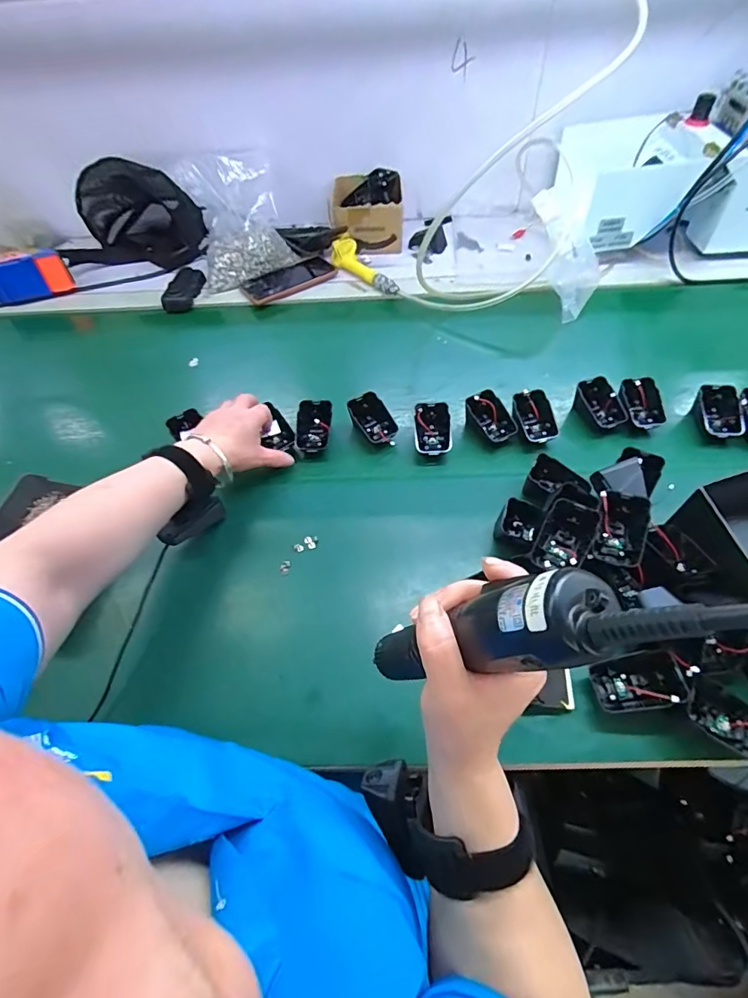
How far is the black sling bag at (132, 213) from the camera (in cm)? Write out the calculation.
Edge pixels: (58, 250), (202, 249)
Physical size ≈ 26.6 cm
Apparent size = √((202 − 58)² + (250 − 249)²) = 144 px
Focal length ≈ 470 px
Distance = focal length × physical size ÷ apparent size = 470 × 26.6 ÷ 144 = 86.8 cm
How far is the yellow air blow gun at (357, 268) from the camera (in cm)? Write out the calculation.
Edge pixels: (339, 237), (396, 296)
Physical size ≈ 14.4 cm
Apparent size = √((396 − 339)² + (296 − 237)²) = 82 px
Distance = focal length × physical size ÷ apparent size = 470 × 14.4 ÷ 82 = 82.5 cm
